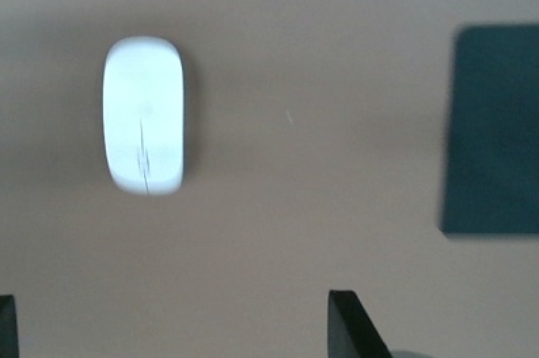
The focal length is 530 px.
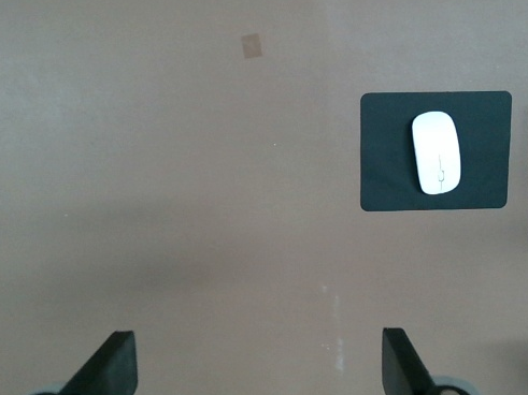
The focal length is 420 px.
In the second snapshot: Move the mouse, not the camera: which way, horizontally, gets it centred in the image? left
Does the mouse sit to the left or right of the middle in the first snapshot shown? left
